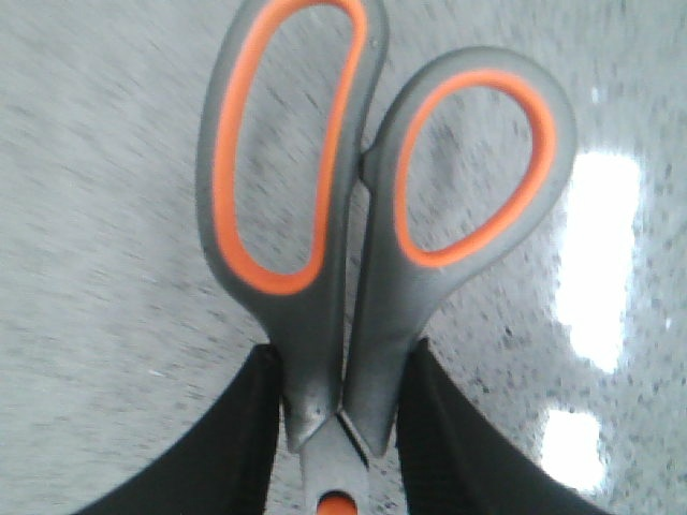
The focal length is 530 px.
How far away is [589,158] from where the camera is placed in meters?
0.18

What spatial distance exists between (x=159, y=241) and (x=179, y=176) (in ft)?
0.09

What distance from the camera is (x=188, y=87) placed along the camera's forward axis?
0.21m

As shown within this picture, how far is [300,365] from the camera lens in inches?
4.23

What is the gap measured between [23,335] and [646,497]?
0.819 feet

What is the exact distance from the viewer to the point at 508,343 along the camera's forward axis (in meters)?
0.19

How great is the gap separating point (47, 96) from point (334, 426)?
194 millimetres

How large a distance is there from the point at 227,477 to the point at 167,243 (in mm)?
160

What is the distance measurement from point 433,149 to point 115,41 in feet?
0.45

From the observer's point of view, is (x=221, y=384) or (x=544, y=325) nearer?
(x=544, y=325)

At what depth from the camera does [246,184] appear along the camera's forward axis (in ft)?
0.68

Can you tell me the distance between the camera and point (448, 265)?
4.20 inches

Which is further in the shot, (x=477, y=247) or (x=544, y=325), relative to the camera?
(x=544, y=325)

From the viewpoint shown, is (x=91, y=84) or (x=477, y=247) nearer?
(x=477, y=247)

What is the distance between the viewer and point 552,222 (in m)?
0.18

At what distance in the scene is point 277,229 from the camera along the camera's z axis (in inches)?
8.12

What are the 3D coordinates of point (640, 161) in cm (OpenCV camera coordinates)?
(10.0, -2.5, 18.0)

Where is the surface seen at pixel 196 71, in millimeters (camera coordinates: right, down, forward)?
(-58, -65, 211)

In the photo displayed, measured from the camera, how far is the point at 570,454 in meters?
0.19

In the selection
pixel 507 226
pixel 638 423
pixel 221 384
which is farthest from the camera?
pixel 221 384

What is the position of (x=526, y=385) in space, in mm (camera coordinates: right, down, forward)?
(64, 53, 188)

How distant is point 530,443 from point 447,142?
0.11 meters

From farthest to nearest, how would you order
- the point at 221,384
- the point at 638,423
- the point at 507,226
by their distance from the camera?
1. the point at 221,384
2. the point at 638,423
3. the point at 507,226
